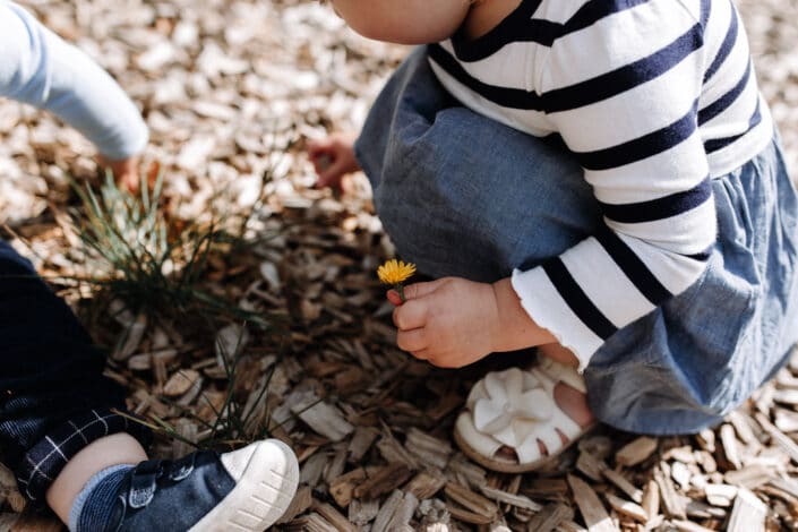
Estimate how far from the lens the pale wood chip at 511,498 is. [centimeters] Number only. 67.0
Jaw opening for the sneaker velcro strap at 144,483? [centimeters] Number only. 1.3
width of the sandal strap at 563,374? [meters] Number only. 0.012
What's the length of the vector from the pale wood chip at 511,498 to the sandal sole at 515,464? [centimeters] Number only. 2.0
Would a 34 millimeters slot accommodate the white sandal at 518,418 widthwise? no
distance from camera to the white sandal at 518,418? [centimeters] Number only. 68.8
